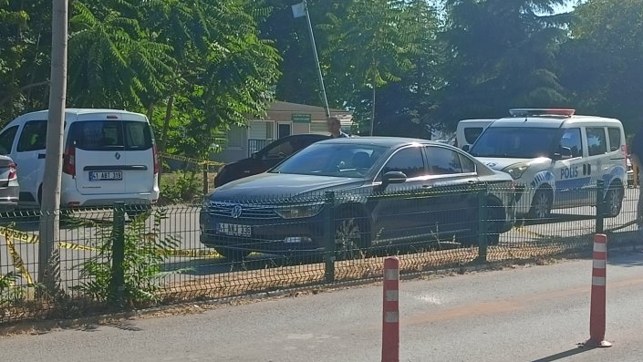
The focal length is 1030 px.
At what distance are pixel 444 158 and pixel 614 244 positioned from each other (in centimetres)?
301

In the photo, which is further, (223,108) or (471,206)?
(223,108)

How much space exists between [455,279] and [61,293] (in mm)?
4829

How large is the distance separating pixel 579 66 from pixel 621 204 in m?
32.6

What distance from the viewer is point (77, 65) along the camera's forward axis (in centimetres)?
2154

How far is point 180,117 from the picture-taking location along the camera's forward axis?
27546 mm

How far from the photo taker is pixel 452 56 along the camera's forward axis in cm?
4835

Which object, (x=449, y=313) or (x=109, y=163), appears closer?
(x=449, y=313)

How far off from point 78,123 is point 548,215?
25.6 feet

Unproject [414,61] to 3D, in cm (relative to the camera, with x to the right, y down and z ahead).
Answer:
(476, -611, 5237)

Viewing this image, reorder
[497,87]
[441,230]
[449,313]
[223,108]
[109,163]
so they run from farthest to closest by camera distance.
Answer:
[497,87] > [223,108] > [109,163] > [441,230] > [449,313]

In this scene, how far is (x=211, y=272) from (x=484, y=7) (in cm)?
3772

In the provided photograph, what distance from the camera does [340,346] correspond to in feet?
28.0

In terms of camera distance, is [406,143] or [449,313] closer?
[449,313]

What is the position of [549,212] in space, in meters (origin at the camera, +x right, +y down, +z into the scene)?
(3.35, 0.47, 15.02)

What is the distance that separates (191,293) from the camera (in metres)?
10.1

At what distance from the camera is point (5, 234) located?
9017 millimetres

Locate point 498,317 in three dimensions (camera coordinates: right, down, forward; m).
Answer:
(1.71, 1.32, 9.88)

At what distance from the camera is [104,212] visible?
9.54 m

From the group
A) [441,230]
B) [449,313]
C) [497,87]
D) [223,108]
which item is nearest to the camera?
[449,313]

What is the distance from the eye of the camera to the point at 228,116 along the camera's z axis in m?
26.2

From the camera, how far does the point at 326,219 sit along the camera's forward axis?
11244 millimetres

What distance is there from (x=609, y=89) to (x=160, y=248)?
3970 centimetres
